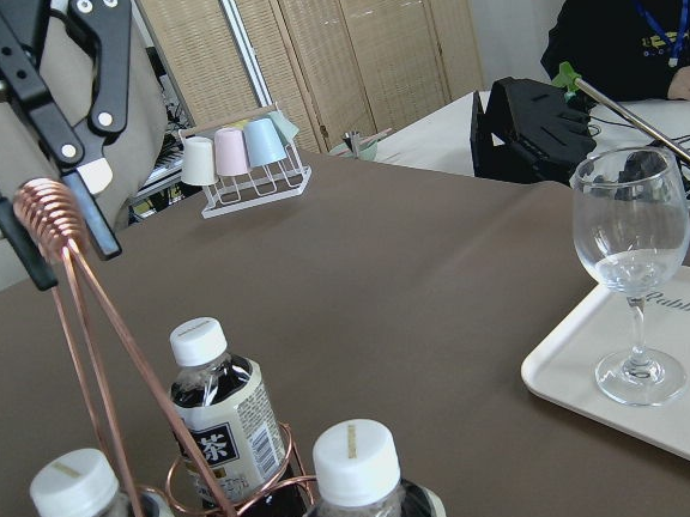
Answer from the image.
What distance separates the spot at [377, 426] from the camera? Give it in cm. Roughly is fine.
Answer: around 20 cm
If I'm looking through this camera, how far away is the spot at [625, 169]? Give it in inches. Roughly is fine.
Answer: around 16 in
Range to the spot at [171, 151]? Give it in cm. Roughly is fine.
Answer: around 206 cm
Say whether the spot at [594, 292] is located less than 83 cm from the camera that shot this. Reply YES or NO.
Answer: YES
